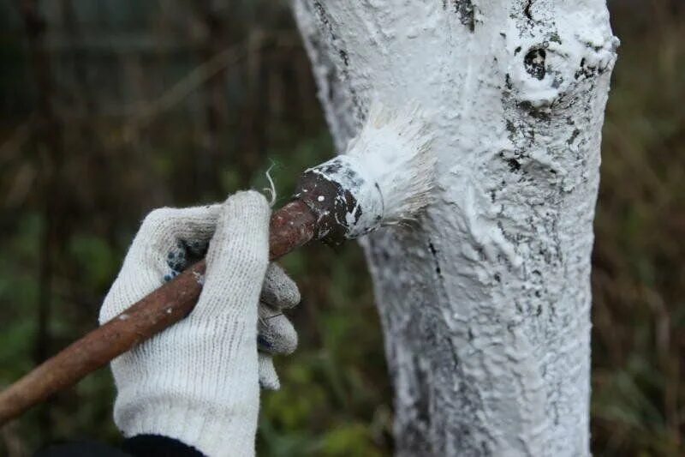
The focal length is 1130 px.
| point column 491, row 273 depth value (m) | 0.770 |
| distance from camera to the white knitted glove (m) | 0.678 |
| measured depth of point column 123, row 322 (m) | 0.652 |
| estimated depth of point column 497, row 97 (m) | 0.715 |
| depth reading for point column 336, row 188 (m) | 0.710 |
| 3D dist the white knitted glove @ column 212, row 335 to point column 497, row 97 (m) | 0.232 |
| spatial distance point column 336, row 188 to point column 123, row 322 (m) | 0.157 |
